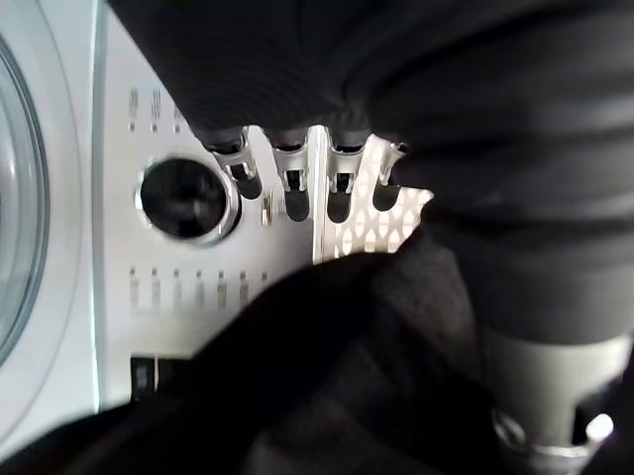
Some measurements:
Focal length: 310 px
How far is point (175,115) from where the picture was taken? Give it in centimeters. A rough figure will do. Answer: Estimated at 18 cm.
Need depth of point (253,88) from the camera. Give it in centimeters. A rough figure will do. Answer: 6 cm, roughly.
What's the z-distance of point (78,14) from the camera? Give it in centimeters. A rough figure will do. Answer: About 17 cm from the camera.
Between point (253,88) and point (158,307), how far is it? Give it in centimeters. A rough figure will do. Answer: Straight line: 17 cm.
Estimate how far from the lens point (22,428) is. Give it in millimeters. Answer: 212 mm or so.
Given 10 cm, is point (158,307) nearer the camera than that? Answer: No.
